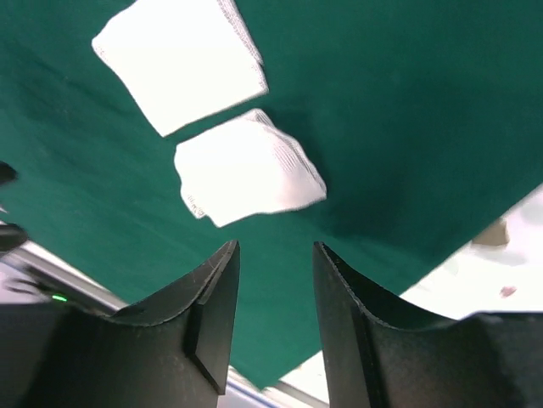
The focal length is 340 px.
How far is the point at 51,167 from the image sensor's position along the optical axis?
0.249 meters

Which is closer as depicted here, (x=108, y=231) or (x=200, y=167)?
(x=200, y=167)

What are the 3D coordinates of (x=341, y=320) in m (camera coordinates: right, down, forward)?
(0.016, 0.028, 0.083)

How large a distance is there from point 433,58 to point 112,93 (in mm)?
144

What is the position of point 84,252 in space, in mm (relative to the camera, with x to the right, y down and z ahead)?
(-203, 45, 346)

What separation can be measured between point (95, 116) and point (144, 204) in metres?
0.063

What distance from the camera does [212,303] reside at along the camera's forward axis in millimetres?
89

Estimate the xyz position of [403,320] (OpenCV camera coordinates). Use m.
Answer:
(0.024, 0.022, 0.065)

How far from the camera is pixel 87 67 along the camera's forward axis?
6.22 inches

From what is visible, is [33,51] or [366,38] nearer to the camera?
[366,38]

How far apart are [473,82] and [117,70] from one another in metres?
0.142

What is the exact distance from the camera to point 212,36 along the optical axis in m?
0.118

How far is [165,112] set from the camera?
15.3 centimetres

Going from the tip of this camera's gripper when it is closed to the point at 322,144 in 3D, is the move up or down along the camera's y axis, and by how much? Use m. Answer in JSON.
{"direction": "up", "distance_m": 0.043}

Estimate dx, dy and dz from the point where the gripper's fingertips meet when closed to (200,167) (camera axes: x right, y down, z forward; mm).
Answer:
(-37, -39, 17)

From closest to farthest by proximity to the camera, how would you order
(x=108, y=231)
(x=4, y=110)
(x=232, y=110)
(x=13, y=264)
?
(x=232, y=110), (x=4, y=110), (x=108, y=231), (x=13, y=264)

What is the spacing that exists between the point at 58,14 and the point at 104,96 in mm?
37

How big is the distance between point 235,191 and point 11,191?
0.946 feet

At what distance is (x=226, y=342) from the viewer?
11.4 centimetres

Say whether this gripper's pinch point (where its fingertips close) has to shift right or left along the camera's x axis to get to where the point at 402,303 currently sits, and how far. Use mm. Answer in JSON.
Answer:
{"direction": "right", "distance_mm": 32}

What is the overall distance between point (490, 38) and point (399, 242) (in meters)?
0.083

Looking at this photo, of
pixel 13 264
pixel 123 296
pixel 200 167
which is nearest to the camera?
pixel 200 167

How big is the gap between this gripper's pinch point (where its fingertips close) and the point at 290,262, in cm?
4.2

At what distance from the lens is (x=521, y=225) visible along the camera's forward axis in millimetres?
118

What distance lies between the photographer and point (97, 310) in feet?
1.532

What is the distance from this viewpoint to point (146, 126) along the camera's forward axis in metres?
0.167
